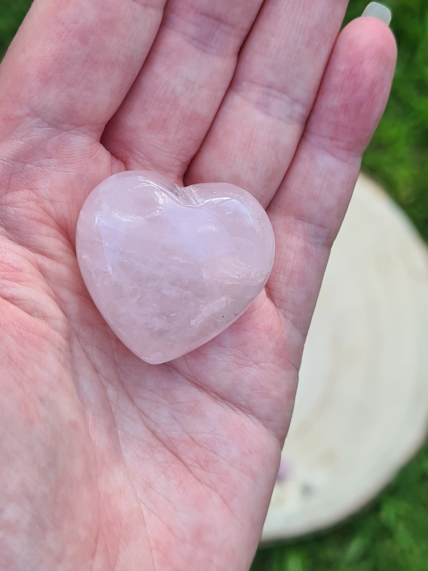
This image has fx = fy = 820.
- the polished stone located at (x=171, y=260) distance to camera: 159 millimeters
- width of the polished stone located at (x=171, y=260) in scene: 38 millimeters
